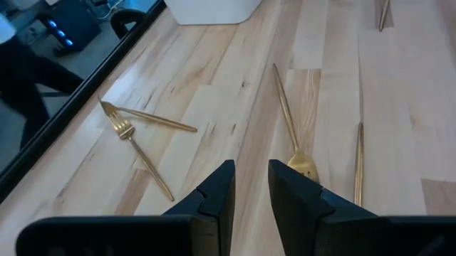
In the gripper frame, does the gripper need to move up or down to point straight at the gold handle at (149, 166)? For pointing at the gold handle at (149, 166), the required vertical shift in the gripper's frame is down.
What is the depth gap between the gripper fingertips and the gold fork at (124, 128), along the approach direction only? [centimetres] The axial distance from the jaws to the gold fork at (124, 128) is 22.9 cm.
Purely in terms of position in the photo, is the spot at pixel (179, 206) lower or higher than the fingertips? The spot at pixel (179, 206) is lower in the photo.
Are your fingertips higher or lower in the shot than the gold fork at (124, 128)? In the shot, the fingertips appear lower than the gold fork at (124, 128).
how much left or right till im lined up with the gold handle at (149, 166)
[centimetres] Centering the tool tip on the gold handle at (149, 166) calls for a sideways translation of 11.0 cm left.
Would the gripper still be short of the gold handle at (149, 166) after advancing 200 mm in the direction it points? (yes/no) no
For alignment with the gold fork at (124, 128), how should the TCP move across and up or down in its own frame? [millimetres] The in-plane displacement from the gripper axis to the gold fork at (124, 128) amounts to 170 mm left and 60 mm down.
